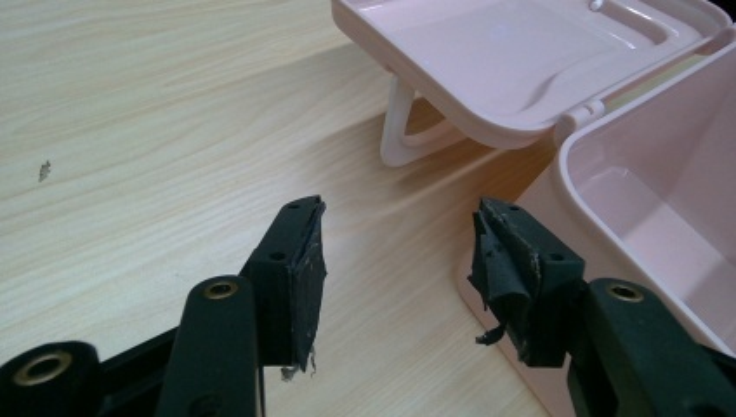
Check whether the distance from the camera to the surface at (577, 138) exceeds 30cm. Write 1 for yes and 0 for no.
Answer: 0
Check whether the distance from the camera to the surface at (172, 63) exceeds 70cm. Write 1 for yes and 0 for no.
Answer: 0
Check whether the distance from the camera to the surface at (190, 80) exceeds 10cm. Write 1 for yes and 0 for no.
Answer: 1
